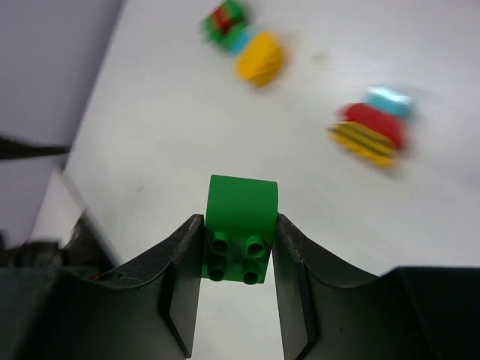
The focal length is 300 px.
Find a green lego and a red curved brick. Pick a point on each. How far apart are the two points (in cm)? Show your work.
Green lego: at (242, 205), depth ≈ 12.7 cm
Red curved brick: at (382, 123), depth ≈ 26.0 cm
Gap in the image plane ≈ 14.0 cm
Depth gap = 26.0 - 12.7 = 13.3 cm
Straight-line distance = √(gap in the image plane² + depth gap²) = √(14.0² + 13.3²) = 19.3 cm
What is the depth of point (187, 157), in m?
0.457
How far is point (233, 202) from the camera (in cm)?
12.8
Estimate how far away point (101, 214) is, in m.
0.594
